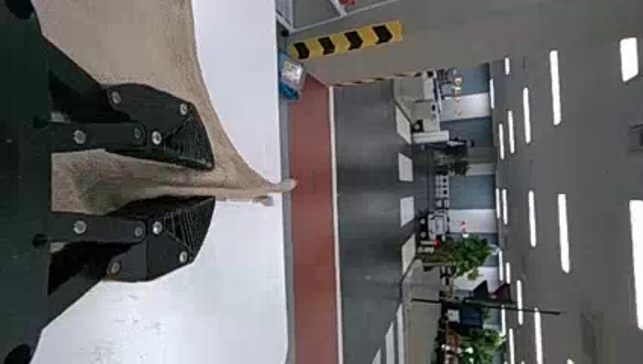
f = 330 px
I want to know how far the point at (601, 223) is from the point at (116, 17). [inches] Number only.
199.8

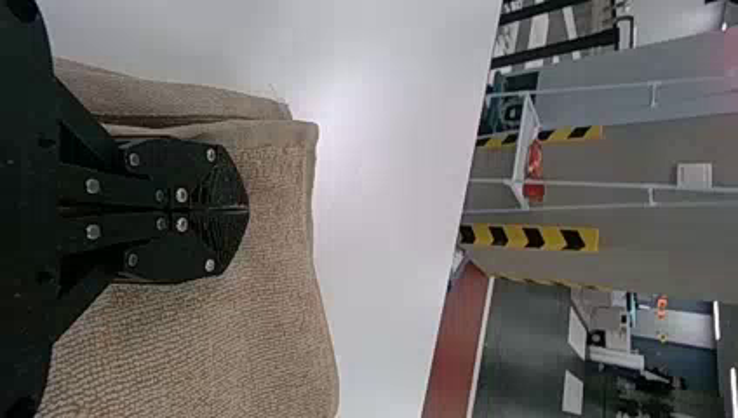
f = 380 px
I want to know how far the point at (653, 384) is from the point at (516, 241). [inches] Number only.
441.7

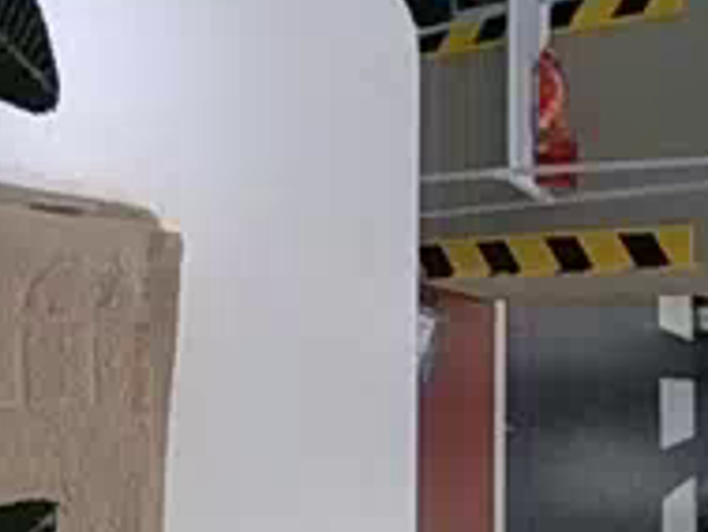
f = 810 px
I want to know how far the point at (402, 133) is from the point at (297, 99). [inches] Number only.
4.6

